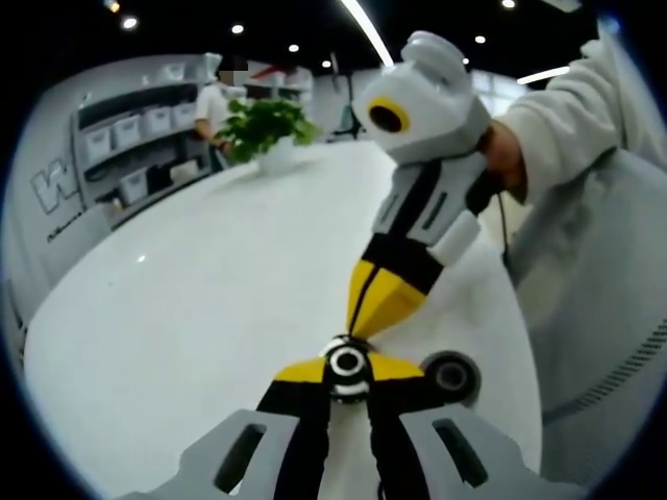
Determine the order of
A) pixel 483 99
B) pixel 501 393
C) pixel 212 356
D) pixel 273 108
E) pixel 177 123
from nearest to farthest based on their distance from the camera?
pixel 501 393
pixel 212 356
pixel 273 108
pixel 177 123
pixel 483 99

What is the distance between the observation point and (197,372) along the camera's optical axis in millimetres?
131

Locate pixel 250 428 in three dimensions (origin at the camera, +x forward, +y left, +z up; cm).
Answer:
(5.0, 2.9, -5.6)

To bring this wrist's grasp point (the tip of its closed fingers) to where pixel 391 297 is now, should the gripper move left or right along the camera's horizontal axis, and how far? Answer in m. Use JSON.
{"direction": "right", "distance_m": 0.024}

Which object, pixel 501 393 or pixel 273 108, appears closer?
pixel 501 393

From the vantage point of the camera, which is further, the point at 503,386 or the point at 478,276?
the point at 478,276

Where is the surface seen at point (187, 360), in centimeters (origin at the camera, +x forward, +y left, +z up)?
(13.9, 13.2, -9.0)

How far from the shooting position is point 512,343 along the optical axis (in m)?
0.129

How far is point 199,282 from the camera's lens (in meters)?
0.229

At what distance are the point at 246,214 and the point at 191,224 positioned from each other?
0.477 feet

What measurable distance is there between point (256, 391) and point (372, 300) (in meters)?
0.102

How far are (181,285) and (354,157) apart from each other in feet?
2.644

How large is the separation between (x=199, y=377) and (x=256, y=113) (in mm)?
733

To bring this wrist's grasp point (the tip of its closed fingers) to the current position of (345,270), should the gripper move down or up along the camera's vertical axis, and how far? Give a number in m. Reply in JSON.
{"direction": "up", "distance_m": 0.043}

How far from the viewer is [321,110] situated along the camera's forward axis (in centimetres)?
430.7

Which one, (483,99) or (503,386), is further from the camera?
(483,99)

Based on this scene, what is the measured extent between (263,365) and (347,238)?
0.191 metres

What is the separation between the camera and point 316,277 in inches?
8.87

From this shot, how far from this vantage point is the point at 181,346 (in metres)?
0.151

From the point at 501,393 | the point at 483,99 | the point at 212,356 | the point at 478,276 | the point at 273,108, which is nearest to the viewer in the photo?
the point at 501,393

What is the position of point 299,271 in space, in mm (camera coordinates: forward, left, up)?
(235, 45, -17)

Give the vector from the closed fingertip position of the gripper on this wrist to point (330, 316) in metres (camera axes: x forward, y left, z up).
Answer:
(0.064, 0.013, 0.008)

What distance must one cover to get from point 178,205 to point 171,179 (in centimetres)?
163.7

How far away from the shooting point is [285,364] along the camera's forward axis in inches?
5.62

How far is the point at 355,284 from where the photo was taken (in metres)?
0.145

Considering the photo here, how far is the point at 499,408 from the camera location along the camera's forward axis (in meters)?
0.090

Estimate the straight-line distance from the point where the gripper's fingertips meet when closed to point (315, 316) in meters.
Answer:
0.071
